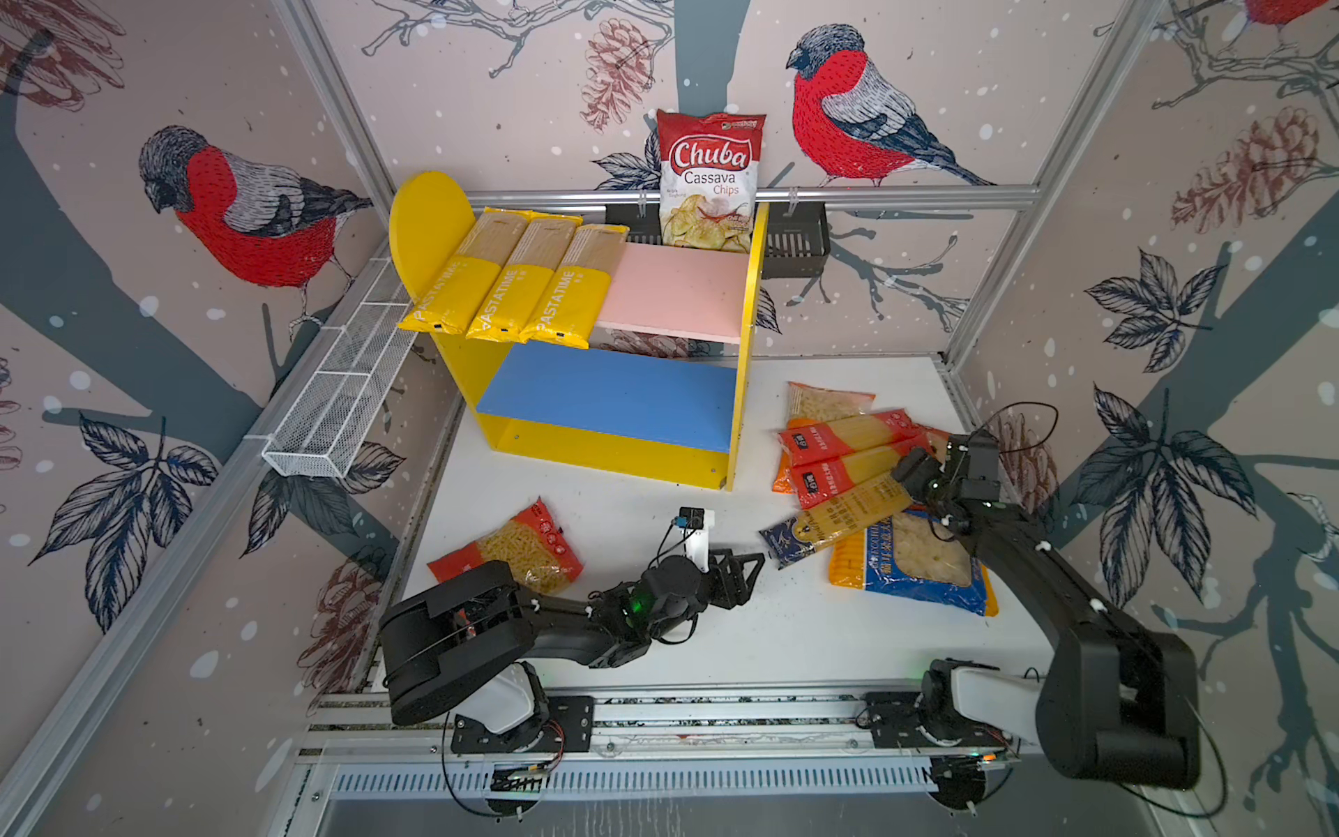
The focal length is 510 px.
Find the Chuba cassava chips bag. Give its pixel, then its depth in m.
(709, 162), 0.858 m
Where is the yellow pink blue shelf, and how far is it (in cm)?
(660, 388), 99.7 cm
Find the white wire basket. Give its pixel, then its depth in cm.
(316, 438), 70.6 cm
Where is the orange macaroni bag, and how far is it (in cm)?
(806, 404), 109.2 cm
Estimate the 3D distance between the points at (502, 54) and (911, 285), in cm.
90.7
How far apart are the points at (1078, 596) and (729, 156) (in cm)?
76.9
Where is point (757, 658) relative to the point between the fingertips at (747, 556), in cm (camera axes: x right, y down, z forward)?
1.7, 16.4, 0.3
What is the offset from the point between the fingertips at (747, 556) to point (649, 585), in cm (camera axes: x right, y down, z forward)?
-14.3, -2.1, -18.6
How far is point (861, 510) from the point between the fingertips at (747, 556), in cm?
23.7
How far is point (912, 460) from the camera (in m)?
0.820
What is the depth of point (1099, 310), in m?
0.817
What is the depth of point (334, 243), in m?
0.827
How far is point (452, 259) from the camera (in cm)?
79.6
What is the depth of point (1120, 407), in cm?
78.3
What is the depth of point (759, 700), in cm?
77.7
